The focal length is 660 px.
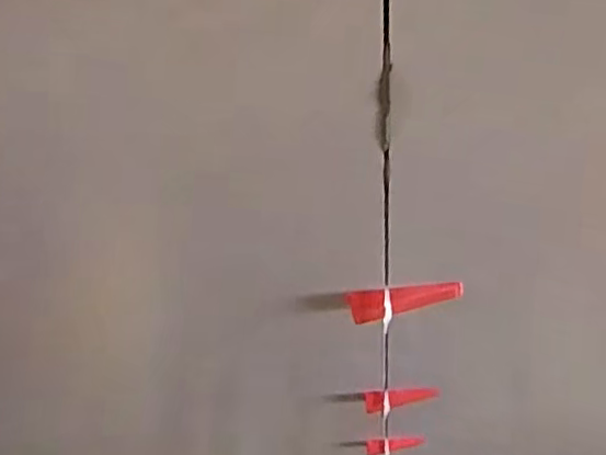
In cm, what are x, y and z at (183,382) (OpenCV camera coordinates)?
(-20.8, 26.7, 120.7)

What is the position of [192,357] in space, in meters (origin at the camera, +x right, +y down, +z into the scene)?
(-0.194, 0.227, 1.213)

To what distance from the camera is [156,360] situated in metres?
1.20

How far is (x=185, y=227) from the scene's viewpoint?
3.885 ft

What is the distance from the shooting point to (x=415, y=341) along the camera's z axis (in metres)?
1.18

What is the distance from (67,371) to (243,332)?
0.30 meters

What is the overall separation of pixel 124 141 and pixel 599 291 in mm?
848

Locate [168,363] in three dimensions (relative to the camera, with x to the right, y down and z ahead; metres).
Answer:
(-0.235, 0.234, 1.205)

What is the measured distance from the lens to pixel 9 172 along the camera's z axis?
3.513ft

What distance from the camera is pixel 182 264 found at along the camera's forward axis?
1.21 meters

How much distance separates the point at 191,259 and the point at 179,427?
0.29 metres

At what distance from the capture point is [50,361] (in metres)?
1.15

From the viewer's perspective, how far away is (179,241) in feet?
3.90

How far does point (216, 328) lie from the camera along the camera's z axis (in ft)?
3.99

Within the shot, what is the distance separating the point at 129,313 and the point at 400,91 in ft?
2.04

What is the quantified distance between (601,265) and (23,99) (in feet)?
3.18

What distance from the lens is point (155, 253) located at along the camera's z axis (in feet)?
3.87
